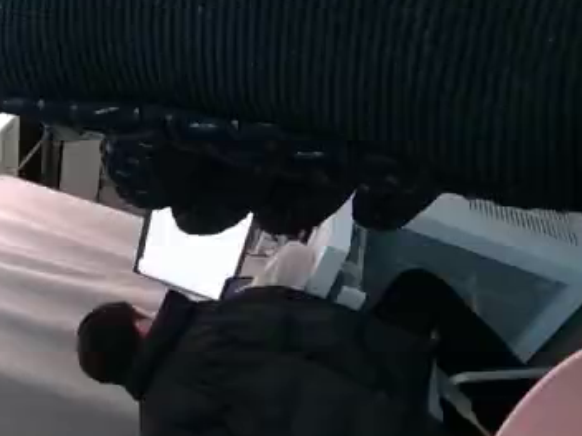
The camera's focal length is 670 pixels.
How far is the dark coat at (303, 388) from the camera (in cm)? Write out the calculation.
True span: about 55.9 cm
Edge pixels: (141, 402), (429, 378)
Apparent span = sqrt((429 - 141)^2 + (402 - 378)^2) = 289 px
Distance = focal length * true span / apparent span = 670 * 55.9 / 289 = 129.6 cm
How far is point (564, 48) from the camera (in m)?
0.06
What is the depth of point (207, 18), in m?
0.07
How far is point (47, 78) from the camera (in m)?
0.08
